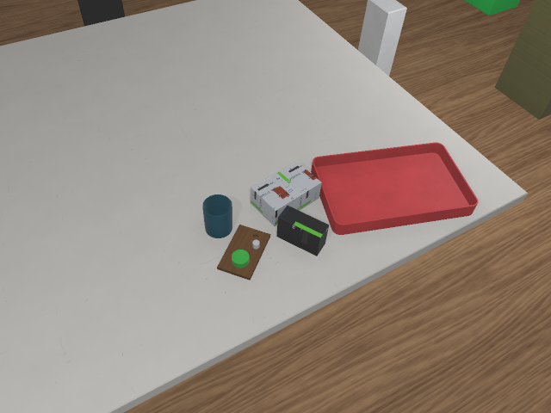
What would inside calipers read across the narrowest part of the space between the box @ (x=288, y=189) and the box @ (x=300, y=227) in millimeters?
9mm
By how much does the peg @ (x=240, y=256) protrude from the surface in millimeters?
13mm
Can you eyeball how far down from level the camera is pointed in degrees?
50°
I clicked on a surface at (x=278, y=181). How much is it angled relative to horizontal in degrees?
0°
